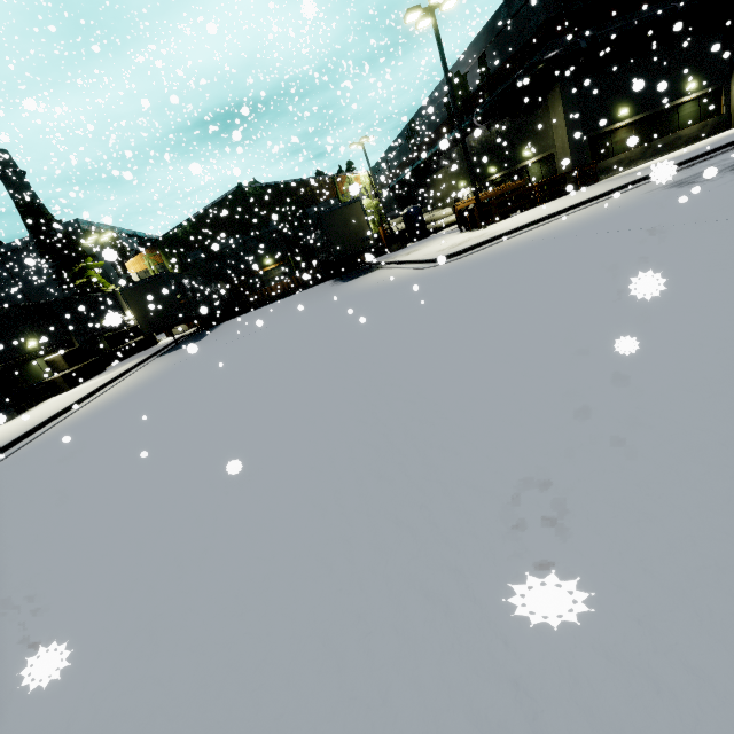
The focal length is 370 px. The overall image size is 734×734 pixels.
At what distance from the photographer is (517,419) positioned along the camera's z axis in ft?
11.2

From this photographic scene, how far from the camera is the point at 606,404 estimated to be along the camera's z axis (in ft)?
10.4

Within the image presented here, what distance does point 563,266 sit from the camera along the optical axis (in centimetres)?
780

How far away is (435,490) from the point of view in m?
2.95

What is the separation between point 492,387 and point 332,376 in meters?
3.20

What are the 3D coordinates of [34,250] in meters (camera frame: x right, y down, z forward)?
(-40.65, -14.25, 44.94)

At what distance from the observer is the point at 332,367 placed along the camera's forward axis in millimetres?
7109

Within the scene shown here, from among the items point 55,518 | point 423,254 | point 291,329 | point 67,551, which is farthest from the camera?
point 423,254

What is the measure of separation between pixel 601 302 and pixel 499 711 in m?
5.26

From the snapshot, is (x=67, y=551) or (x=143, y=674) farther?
(x=67, y=551)

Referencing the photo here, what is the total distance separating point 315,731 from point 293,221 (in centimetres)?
3745

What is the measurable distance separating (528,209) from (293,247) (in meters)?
22.5

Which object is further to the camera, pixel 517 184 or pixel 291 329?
pixel 517 184

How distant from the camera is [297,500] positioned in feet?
11.4

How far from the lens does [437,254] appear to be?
53.6 feet

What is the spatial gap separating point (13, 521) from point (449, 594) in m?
7.03

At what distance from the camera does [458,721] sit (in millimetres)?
1577

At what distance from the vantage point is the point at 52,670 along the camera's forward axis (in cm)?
154

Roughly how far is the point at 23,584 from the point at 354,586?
3935mm

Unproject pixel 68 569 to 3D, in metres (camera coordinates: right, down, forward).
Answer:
(-3.11, 2.11, 3.83)

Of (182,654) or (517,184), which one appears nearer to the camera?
(182,654)

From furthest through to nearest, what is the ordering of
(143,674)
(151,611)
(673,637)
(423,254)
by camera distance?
1. (423,254)
2. (151,611)
3. (143,674)
4. (673,637)

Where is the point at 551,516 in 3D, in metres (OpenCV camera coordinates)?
(1.17, 0.95, 2.34)
